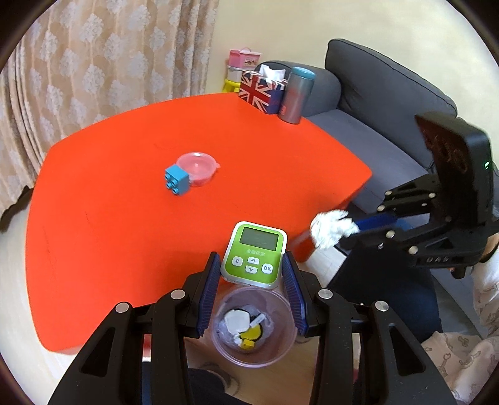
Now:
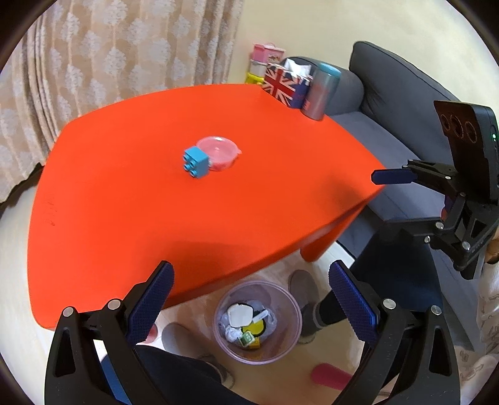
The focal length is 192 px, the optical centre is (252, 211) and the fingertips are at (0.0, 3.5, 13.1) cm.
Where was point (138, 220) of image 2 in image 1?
[128, 241]
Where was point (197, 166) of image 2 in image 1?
[179, 184]
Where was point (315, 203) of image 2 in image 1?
[296, 210]
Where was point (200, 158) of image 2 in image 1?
[180, 176]
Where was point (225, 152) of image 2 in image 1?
[205, 167]
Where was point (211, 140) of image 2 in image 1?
[190, 156]
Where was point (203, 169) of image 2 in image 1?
[184, 186]
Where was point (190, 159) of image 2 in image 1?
[171, 177]
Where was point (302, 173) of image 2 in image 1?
[281, 180]
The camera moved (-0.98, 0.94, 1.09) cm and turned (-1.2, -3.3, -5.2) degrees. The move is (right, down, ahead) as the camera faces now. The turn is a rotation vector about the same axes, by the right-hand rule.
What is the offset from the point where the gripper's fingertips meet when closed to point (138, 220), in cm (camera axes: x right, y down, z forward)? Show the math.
Match in image 1: (128, 241)
Lens distortion: too large to triangulate
Depth ≈ 19.8 cm
Right of the camera ≈ -13.5 cm
Down from the camera ≈ 1.0 cm
Offset = (right, down, depth) - fingertips = (-13.5, 1.0, 19.8) - (0.0, 3.5, 13.1) = (-13.5, -2.5, 6.7) cm
Between the fingers? no
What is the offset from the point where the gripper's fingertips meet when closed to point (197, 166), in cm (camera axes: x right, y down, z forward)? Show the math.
Match in image 1: (179, 184)
Lens distortion: small
Without the rotation = (179, 184) rotated by (1.2, 3.3, 5.2) degrees = (194, 175)
Disparity in y = 175 - 166 = 9 px, too small to triangulate
Depth ≈ 23.5 cm
Right of the camera ≈ -7.0 cm
Down from the camera ≈ -5.8 cm
Offset = (right, down, depth) - fingertips = (-7.0, -5.8, 23.5) - (0.0, 3.5, 13.1) = (-7.0, -9.3, 10.4) cm
Between the fingers? no
